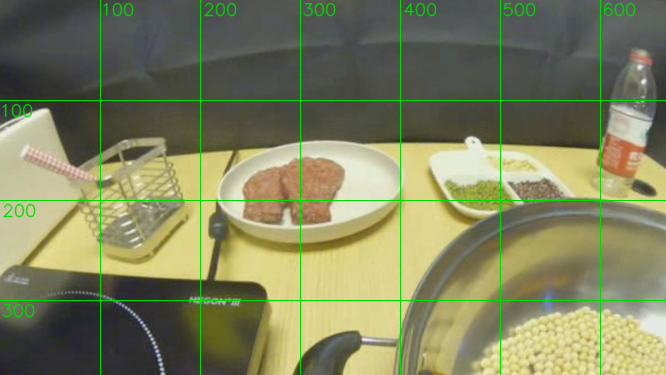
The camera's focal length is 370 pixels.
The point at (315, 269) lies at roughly 31.6 centimeters from the camera.
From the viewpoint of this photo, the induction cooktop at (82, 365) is 15.3 centimeters away.
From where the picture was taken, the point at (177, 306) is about 20.3 centimeters away.
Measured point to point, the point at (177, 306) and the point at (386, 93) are 44.9 centimeters apart.
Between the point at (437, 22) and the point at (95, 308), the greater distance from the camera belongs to the point at (437, 22).
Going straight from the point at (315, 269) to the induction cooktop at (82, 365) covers 21.8 centimeters.
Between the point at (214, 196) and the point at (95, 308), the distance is 27.1 centimeters.
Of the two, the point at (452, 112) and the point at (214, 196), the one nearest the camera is the point at (214, 196).
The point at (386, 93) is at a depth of 52.9 centimeters.
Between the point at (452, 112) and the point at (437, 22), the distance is 16.4 centimeters.
